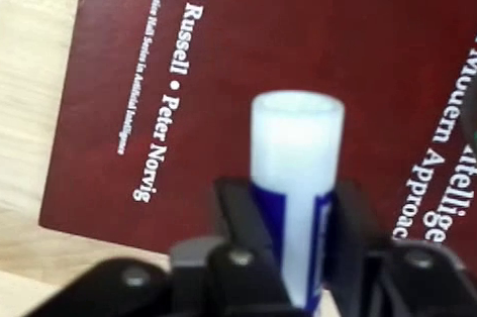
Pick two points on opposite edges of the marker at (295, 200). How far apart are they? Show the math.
Physical size ≈ 1.7 cm
Edge pixels: (254, 196), (331, 204)
Size in the image = √((331 - 254)² + (204 - 196)²) = 77 px
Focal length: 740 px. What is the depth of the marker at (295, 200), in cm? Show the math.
Distance from the camera = focal length · physical size / size in the image = 740 · 1.7 / 77 = 16.3 cm
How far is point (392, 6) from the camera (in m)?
0.324
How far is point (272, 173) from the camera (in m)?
0.159
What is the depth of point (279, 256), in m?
0.162
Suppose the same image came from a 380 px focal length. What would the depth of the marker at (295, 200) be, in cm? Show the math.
Distance from the camera = focal length · physical size / size in the image = 380 · 1.7 / 77 = 8.4 cm
